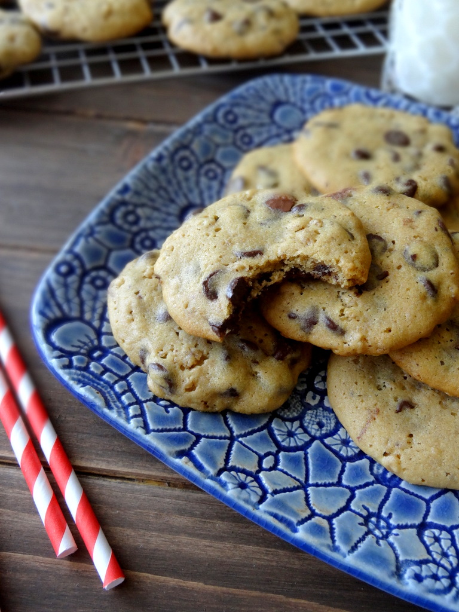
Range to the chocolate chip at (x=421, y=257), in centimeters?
29.0
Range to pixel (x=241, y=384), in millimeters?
301
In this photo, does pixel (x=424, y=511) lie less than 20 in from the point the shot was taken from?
Yep
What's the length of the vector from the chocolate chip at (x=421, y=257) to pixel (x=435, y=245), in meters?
0.007
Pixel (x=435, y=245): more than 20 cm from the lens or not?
Yep
